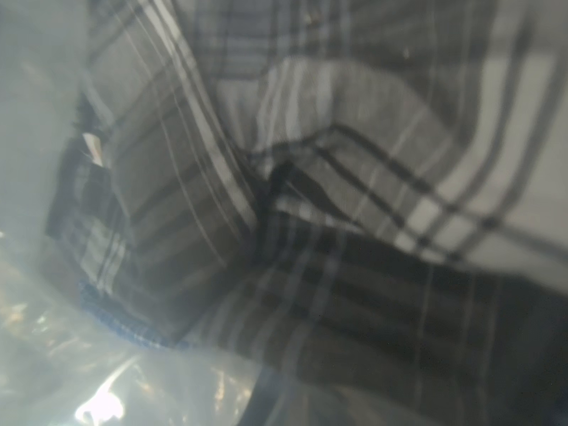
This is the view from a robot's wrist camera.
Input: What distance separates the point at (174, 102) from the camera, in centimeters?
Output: 9.4
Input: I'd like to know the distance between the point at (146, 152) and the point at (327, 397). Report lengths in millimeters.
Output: 104
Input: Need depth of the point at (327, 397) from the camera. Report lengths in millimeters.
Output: 78
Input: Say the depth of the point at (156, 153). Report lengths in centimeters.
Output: 9.3
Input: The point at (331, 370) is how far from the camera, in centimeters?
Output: 7.4
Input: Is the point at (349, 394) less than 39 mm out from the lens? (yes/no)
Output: No.
